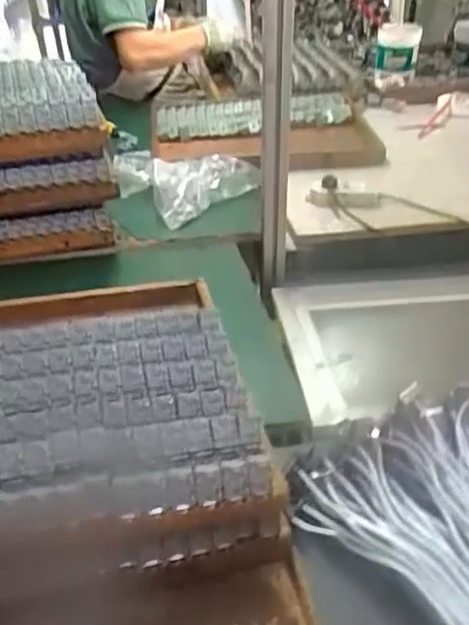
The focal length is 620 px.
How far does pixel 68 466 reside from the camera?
531mm

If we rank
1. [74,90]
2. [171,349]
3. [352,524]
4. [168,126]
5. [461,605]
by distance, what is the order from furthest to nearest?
[168,126] → [74,90] → [171,349] → [352,524] → [461,605]

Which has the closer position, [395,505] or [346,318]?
[395,505]

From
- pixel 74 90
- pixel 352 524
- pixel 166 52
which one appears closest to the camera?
pixel 352 524

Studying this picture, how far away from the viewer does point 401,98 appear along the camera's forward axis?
175.0 centimetres

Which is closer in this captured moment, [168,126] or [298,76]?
[168,126]

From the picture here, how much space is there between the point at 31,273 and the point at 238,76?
97.4 centimetres

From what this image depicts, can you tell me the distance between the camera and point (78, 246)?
45.22 inches

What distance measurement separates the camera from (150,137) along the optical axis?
1.577 m

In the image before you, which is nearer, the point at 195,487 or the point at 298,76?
the point at 195,487

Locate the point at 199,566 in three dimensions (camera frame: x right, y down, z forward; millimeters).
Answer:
(-36, 259, 595)

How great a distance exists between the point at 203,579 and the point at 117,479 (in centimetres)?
15.4

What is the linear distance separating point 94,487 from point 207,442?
10.8cm

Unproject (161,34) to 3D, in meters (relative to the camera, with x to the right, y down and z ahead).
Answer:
(-0.189, -0.700, 1.786)

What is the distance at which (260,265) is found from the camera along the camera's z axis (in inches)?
46.70

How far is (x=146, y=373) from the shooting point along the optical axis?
642mm

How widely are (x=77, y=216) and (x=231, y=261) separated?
27.4cm

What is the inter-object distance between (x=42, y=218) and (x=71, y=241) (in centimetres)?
6.1

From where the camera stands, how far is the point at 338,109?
1666 millimetres

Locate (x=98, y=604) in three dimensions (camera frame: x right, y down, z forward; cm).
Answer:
(-13.4, 28.5, 56.9)

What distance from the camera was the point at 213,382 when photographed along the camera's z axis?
2.080 ft

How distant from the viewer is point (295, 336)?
974mm

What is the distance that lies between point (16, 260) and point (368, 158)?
75.5 cm
